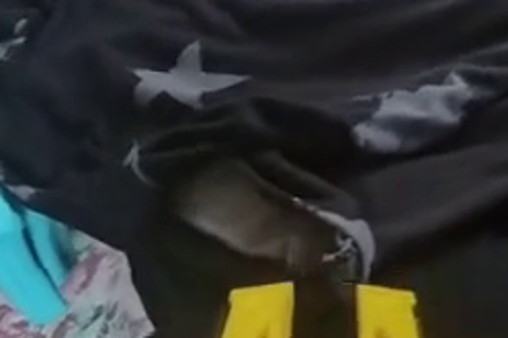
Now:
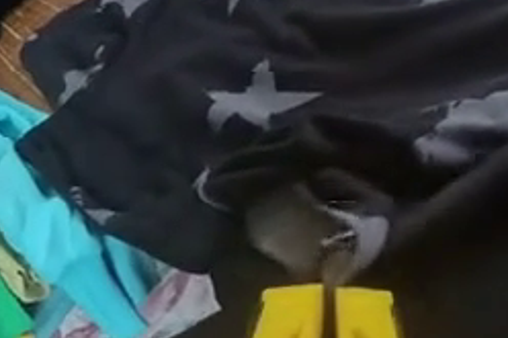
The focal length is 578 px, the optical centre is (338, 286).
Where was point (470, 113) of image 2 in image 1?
[402, 104]
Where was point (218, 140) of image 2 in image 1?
[145, 118]
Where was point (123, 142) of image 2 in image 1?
[46, 118]
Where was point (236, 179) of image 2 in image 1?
[170, 157]
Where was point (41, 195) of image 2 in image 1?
out of view
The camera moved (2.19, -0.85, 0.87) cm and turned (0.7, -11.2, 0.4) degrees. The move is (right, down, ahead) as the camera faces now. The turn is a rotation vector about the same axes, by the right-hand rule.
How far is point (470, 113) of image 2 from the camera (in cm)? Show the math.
Match in image 1: (402, 104)
Lens distortion: too large to triangulate
Estimated depth: about 24.9 cm
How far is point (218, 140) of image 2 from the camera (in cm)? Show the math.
Match in image 1: (145, 118)
Lens distortion: too large to triangulate
Estimated depth: about 33.9 cm
